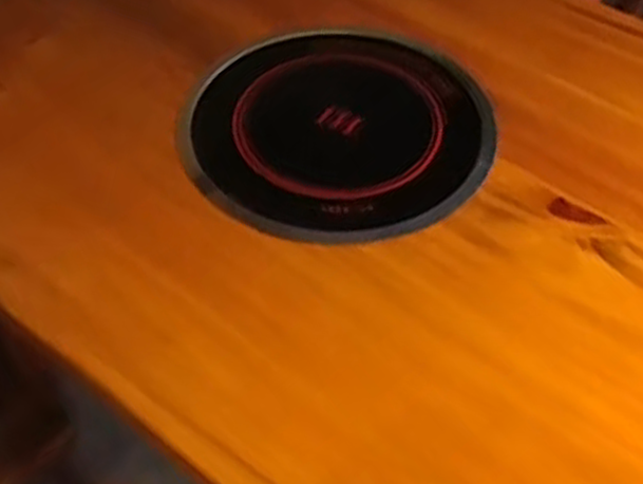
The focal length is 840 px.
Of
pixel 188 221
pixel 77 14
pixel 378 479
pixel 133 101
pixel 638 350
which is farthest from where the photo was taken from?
pixel 77 14

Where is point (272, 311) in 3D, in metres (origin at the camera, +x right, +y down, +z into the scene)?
(-0.040, 0.057, 0.696)

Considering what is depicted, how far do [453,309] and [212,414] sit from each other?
0.213 m

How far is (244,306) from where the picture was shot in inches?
27.45

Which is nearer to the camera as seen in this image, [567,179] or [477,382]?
[477,382]

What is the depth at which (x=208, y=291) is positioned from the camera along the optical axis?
70.7cm

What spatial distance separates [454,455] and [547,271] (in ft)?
0.625

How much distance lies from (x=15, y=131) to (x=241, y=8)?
0.933 feet

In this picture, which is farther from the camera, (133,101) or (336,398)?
(133,101)

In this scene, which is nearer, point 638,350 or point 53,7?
point 638,350

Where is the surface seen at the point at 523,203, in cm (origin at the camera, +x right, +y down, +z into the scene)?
(18.7, -3.6, 78.2)

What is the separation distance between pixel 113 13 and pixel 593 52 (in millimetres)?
541

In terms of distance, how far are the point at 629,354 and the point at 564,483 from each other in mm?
126

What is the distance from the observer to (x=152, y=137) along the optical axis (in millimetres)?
829

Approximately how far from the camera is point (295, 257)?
0.729 metres

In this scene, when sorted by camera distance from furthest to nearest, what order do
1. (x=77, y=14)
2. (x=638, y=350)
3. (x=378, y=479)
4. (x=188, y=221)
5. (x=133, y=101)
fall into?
(x=77, y=14), (x=133, y=101), (x=188, y=221), (x=638, y=350), (x=378, y=479)

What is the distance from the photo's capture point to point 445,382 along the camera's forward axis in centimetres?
65.6

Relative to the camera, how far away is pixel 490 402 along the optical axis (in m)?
0.646

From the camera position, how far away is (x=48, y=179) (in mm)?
789

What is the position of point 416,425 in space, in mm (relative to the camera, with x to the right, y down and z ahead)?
(71, 137, 631)

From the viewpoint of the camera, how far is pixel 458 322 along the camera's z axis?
2.248 feet

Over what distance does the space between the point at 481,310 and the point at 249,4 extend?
0.458 m

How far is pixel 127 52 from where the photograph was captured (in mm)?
910
